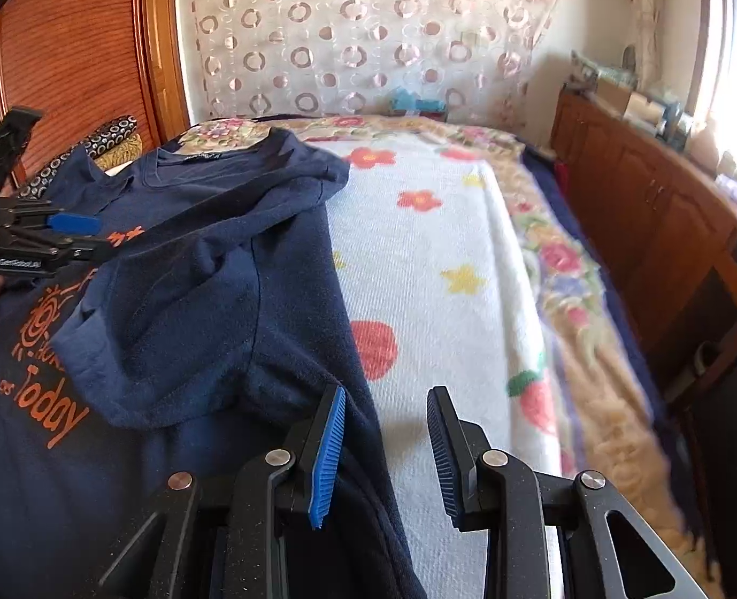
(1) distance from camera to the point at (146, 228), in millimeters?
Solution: About 223mm.
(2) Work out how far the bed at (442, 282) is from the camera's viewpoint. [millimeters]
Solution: Roughly 172mm.
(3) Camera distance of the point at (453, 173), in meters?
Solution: 0.27m.
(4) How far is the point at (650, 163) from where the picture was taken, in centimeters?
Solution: Estimated at 81cm.
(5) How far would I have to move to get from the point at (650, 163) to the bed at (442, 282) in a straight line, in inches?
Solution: Just about 50in.
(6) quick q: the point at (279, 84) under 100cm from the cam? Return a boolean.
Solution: false
